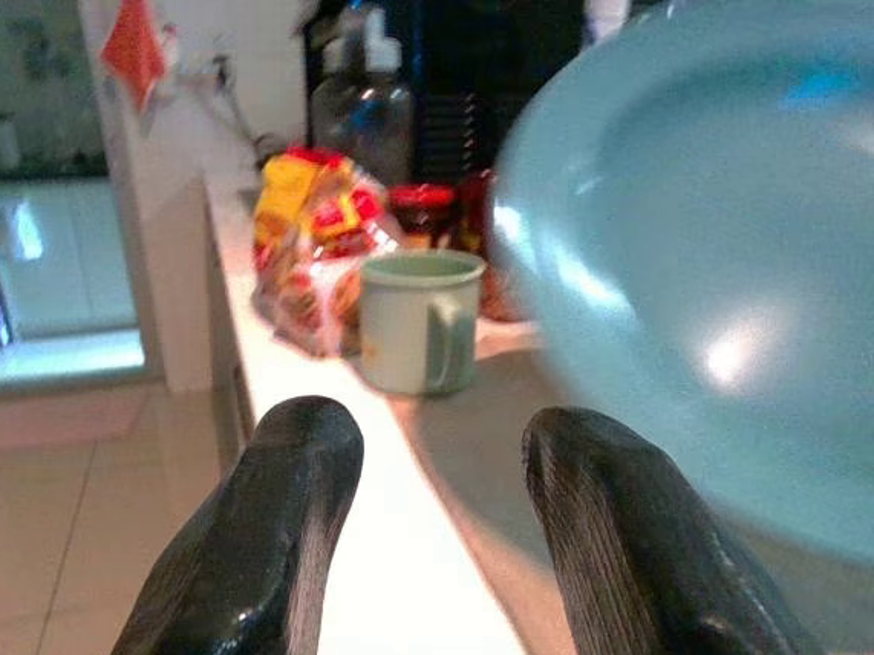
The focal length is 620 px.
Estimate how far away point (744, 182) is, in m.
0.217
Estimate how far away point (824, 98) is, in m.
0.219
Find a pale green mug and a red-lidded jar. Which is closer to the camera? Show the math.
Pale green mug: at (418, 320), depth ≈ 37.0 cm
Red-lidded jar: at (418, 211), depth ≈ 52.4 cm
Depths: 37.0 < 52.4
Closer to the camera: pale green mug
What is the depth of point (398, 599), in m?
0.234
